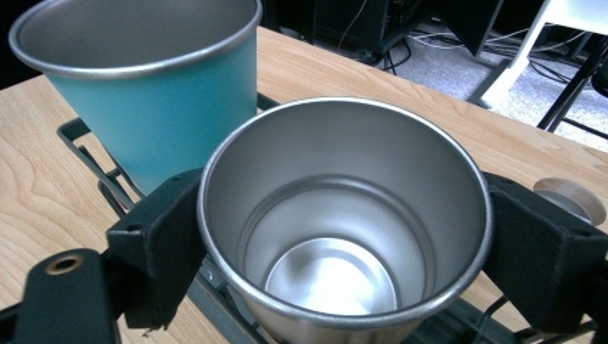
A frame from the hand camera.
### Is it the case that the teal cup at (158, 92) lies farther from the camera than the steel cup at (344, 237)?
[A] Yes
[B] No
B

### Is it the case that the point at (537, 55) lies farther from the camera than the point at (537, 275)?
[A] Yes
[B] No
A

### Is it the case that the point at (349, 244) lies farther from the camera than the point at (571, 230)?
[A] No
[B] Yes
B

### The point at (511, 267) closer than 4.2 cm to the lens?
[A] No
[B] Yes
A

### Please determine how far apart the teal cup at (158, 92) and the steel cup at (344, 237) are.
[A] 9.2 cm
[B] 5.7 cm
A

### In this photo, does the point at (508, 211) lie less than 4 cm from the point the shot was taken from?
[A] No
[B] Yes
A

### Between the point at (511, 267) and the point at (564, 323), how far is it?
1.3 cm.

